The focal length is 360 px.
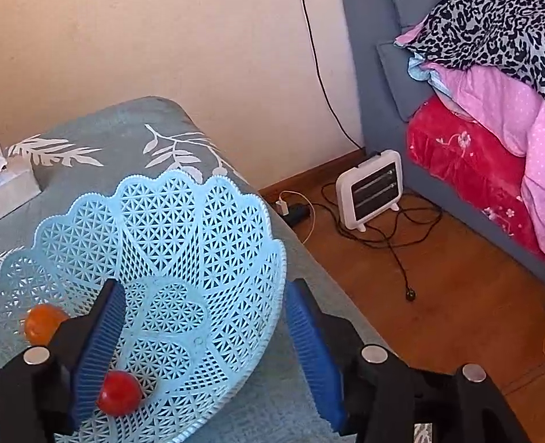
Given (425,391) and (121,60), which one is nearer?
(425,391)

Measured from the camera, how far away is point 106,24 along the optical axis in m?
0.96

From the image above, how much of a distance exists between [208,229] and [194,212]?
0.056 ft

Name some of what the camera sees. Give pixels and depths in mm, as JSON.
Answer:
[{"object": "wooden floor", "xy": [436, 292], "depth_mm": 1065}, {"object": "tomato", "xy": [120, 392], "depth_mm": 161}, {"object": "basket", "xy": [182, 247], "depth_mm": 252}, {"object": "orange", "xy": [45, 323], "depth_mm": 184}, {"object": "small heater", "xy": [369, 189], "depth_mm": 1307}]

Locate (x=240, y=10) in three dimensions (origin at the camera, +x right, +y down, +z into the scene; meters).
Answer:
(-0.087, -0.772, 1.138)

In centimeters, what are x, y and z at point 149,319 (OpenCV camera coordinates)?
(-8.0, 6.6, 22.0)

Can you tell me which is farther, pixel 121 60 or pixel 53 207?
pixel 121 60

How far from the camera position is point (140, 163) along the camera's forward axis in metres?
0.41

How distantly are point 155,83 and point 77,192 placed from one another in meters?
0.89

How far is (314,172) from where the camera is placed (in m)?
1.62

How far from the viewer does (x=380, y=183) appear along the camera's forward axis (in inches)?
52.03

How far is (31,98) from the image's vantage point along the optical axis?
3.121 ft

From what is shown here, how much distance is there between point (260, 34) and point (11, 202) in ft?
3.71

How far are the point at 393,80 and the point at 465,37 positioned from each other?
35.8 centimetres

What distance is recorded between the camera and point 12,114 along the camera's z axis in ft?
3.09

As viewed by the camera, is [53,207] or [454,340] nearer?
[53,207]

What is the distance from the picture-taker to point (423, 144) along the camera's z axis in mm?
1244

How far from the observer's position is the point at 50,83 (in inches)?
37.88
